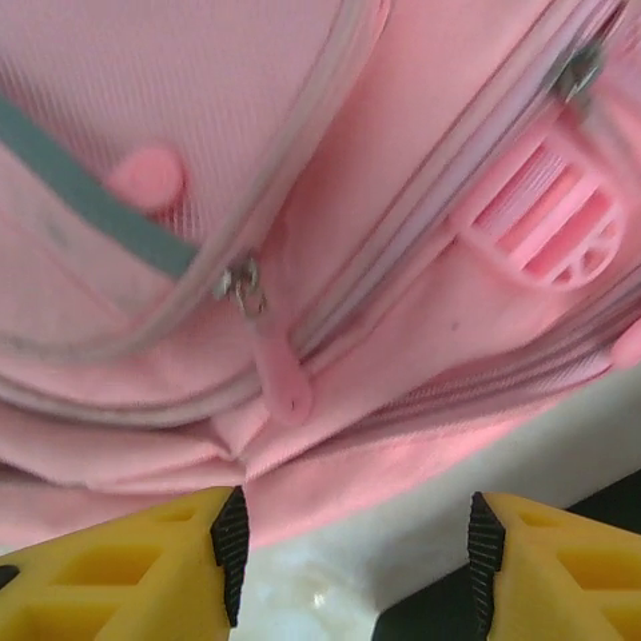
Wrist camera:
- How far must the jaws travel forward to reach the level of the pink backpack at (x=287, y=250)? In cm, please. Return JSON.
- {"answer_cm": 6.0}
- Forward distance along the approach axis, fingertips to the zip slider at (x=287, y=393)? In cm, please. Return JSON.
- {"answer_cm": 4.4}
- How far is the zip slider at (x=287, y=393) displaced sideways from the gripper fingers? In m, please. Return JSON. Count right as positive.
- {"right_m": -0.018}
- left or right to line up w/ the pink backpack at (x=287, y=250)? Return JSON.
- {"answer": "left"}
